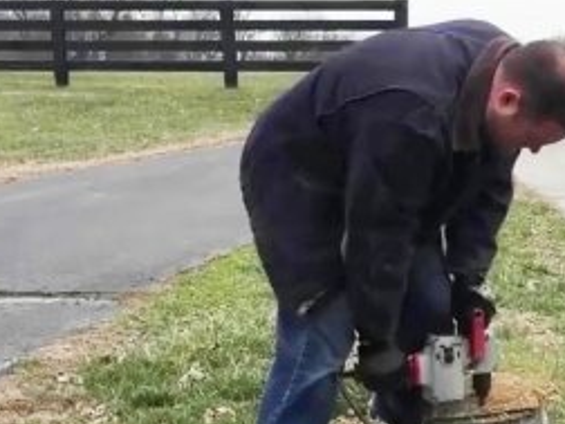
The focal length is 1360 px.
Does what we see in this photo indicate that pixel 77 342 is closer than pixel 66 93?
Yes

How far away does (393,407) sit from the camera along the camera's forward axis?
371 centimetres

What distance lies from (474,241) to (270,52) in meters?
17.8

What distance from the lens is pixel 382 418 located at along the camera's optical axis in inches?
160

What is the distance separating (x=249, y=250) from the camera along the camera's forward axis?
843 cm

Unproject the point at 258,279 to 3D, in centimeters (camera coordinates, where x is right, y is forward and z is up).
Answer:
(-12, 738, -36)

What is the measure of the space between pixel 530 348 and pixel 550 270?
1.93 metres

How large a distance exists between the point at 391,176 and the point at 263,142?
477 mm

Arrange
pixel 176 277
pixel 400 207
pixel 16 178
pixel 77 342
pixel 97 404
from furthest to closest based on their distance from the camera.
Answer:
pixel 16 178 → pixel 176 277 → pixel 77 342 → pixel 97 404 → pixel 400 207

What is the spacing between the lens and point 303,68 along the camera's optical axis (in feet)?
69.4

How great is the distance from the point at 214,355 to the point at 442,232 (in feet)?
7.03

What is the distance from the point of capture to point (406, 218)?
10.2 feet

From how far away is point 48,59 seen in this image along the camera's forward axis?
72.1 feet

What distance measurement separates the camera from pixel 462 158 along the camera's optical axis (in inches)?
127

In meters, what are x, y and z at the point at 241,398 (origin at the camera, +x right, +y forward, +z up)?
(-0.15, 5.07, -0.69)

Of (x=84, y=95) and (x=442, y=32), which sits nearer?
(x=442, y=32)

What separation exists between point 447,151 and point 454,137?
4 centimetres

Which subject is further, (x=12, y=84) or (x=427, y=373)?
(x=12, y=84)

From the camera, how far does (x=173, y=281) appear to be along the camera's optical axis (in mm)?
7480

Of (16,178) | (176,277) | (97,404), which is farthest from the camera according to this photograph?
(16,178)

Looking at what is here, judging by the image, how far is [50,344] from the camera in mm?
6086

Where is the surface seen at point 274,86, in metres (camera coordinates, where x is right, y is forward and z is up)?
(-0.11, 21.81, 1.98)

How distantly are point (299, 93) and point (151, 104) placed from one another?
15831mm
